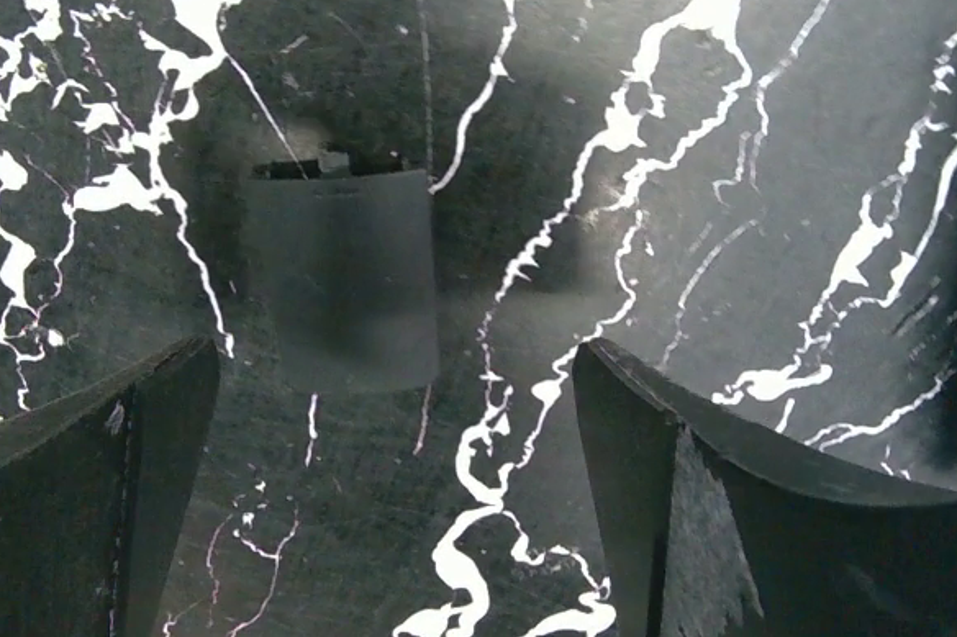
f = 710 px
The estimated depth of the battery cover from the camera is 165 mm.
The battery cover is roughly 44 mm across.
